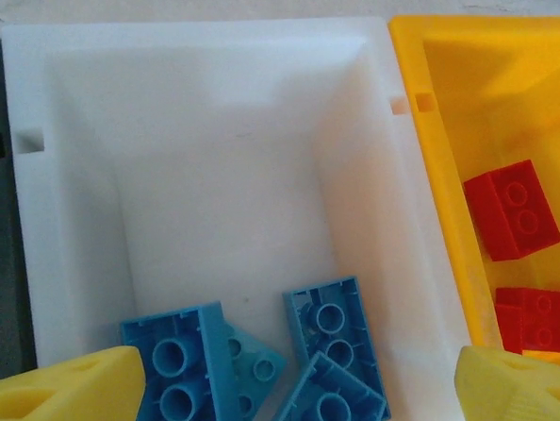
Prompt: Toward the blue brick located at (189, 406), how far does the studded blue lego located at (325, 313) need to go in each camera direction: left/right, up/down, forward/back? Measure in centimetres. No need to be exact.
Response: left: 5 / down: 2 / back: 4

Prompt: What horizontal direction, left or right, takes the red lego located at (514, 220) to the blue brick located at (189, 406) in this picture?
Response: left

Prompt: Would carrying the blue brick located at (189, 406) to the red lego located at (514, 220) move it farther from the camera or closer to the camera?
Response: farther

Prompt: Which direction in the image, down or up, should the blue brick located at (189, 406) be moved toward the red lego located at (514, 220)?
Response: up

